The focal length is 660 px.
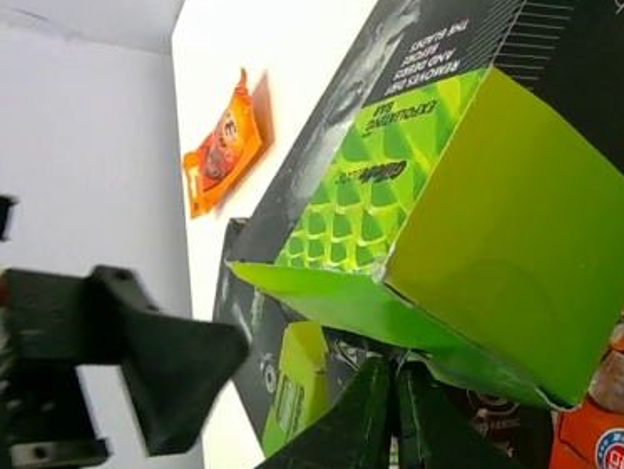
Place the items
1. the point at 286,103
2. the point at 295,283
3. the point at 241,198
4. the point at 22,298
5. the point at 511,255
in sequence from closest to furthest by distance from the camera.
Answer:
the point at 511,255
the point at 295,283
the point at 22,298
the point at 286,103
the point at 241,198

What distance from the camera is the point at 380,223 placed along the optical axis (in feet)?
0.375

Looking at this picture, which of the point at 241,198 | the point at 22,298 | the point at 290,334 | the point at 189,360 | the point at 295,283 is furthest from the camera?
the point at 241,198

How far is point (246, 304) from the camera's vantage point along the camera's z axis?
1.438 feet

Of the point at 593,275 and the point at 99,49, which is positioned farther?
the point at 99,49

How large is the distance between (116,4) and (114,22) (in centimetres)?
3.8

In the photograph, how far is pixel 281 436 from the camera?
381 mm

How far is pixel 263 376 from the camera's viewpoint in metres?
0.409

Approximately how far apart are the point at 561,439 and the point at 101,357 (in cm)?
20.2

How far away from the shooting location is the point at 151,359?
0.285m

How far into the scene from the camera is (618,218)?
0.117 m

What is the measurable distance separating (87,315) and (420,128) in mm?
237

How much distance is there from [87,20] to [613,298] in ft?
2.886

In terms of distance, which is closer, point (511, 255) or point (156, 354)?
point (511, 255)

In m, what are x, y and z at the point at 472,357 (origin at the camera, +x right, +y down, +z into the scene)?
(0.029, 0.022, 0.115)

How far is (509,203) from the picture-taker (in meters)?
0.111

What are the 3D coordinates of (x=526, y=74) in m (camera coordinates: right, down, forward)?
(0.038, -0.028, 0.115)

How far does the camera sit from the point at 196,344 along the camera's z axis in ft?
0.875

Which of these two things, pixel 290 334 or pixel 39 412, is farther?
pixel 290 334

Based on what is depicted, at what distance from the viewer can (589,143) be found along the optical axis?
0.383ft

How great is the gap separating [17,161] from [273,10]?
42.2cm

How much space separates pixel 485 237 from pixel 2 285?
0.254 meters

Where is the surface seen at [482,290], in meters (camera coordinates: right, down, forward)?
(0.029, 0.009, 0.108)
